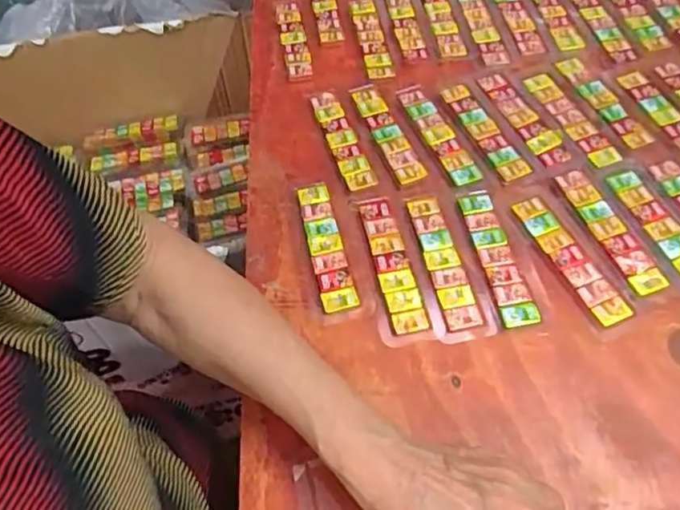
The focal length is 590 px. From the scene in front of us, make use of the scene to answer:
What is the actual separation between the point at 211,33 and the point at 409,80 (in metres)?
0.37

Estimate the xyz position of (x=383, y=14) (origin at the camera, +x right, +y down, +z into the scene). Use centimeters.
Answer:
(4.5, -25.1, 61.4)

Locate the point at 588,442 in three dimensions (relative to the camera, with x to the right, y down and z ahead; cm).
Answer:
(16.0, 12.1, 38.2)

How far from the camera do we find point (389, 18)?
60.7 centimetres

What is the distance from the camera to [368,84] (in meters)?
0.56

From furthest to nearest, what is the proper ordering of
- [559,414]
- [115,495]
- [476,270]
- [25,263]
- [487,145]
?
[487,145] → [476,270] → [559,414] → [115,495] → [25,263]

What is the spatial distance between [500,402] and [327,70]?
0.36 m

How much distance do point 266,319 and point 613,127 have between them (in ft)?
1.19

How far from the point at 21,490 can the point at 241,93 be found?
0.68 m

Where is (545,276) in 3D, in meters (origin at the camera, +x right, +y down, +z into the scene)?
(0.154, 0.016, 0.442)

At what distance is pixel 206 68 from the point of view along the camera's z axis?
0.85 m

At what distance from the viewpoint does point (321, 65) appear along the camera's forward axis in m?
0.59

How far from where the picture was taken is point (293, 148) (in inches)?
20.95

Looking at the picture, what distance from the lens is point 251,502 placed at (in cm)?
36.6

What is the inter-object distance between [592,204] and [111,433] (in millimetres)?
385

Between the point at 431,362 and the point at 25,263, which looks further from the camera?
the point at 431,362

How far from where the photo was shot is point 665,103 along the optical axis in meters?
0.54

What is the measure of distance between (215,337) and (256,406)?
3.02 inches

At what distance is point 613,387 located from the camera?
0.40m

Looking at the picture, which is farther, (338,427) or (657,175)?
(657,175)

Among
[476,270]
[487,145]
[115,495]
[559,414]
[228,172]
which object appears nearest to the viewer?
[115,495]

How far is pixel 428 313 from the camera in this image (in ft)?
1.40

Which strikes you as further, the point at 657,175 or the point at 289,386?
the point at 657,175
